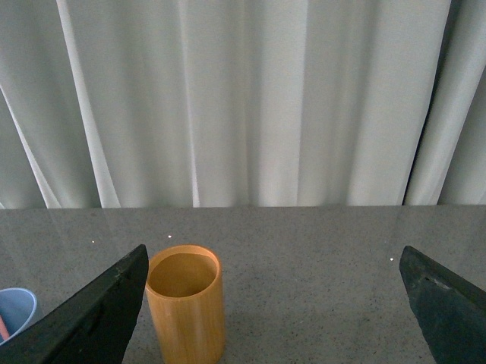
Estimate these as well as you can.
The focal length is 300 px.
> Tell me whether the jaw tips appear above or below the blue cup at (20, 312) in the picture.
above
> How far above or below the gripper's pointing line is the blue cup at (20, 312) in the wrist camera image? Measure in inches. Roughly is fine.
down: 9 inches
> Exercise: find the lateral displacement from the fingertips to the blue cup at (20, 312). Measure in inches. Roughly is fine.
left: 10 inches
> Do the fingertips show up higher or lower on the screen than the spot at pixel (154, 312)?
higher
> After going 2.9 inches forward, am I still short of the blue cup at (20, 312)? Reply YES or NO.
YES
